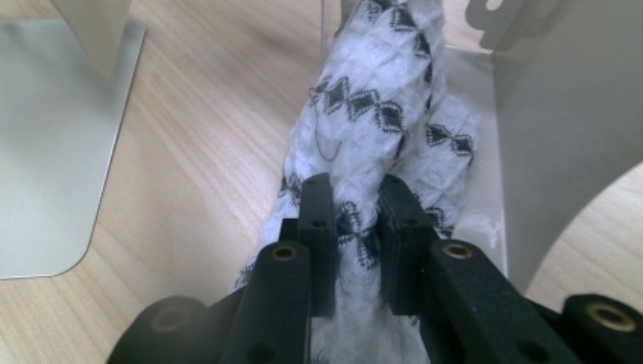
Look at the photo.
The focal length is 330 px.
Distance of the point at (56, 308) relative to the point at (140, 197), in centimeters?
4.4
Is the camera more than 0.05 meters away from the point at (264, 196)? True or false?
true
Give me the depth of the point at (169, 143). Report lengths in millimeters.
140
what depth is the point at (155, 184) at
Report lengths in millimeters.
130
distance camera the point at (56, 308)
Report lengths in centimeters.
10.7
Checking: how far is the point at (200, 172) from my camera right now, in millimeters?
134
